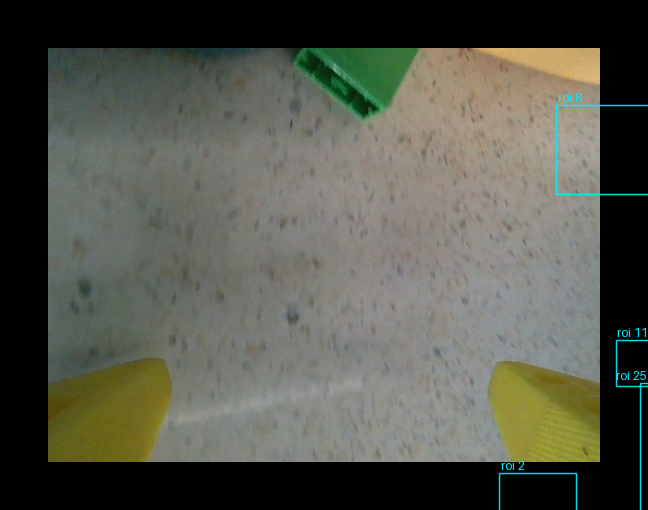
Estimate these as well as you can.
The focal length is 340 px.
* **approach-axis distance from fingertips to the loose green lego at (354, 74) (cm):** 4.8
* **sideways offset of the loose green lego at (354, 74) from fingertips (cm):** right by 0.7
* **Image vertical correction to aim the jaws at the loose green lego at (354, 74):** up
